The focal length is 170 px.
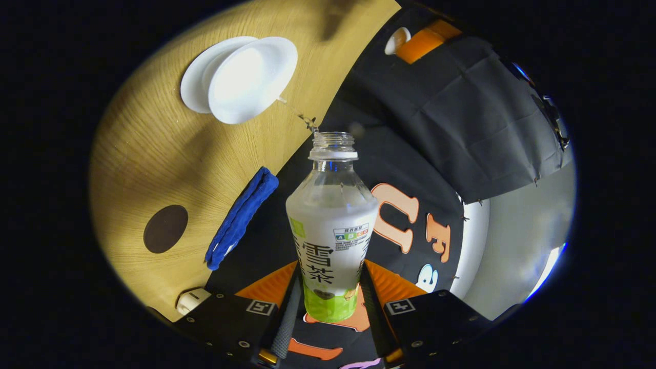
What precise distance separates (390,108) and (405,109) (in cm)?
8.1

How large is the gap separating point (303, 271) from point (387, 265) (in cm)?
59.3

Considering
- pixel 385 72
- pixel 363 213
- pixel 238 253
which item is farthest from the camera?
pixel 385 72

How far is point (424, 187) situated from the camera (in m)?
0.853

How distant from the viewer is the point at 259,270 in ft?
1.391

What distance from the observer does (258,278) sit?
16.29 inches

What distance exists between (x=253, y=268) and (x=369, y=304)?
1.565ft

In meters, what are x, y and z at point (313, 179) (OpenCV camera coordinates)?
(-0.009, -0.006, 0.094)

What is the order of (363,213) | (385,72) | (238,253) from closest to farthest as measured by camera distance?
(363,213)
(238,253)
(385,72)

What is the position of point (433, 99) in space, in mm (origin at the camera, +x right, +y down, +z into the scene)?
(580, -561, 652)

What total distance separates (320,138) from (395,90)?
0.865 meters

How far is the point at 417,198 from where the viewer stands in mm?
800

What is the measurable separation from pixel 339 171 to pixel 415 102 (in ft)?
2.921

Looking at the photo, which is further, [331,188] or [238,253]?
[238,253]

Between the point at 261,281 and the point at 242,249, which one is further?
the point at 242,249

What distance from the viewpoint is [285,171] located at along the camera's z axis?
1.888ft

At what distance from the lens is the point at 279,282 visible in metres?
0.093

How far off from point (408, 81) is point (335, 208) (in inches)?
38.61

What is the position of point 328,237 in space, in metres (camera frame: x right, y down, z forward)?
(0.000, 0.028, 0.081)

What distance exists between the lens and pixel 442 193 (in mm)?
940

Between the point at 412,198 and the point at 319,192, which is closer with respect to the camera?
the point at 319,192

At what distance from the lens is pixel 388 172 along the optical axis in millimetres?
761

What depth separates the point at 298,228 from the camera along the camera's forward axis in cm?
8.7
